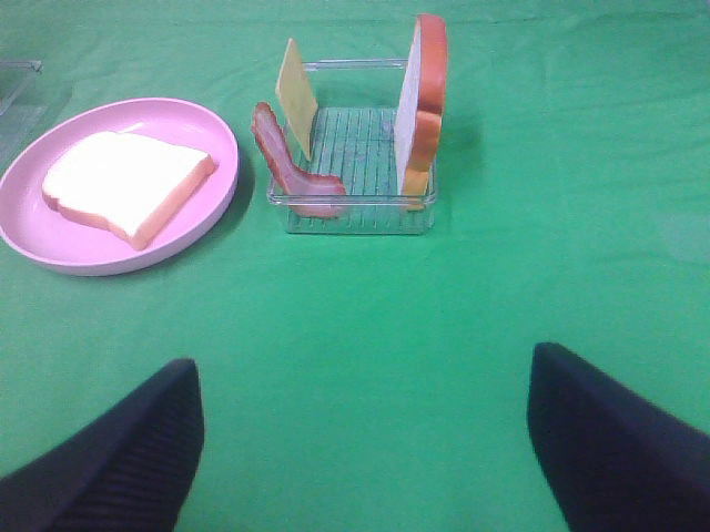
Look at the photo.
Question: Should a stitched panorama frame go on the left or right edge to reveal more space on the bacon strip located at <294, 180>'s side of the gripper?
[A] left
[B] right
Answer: A

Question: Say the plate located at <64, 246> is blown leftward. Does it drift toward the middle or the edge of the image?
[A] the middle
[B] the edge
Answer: B

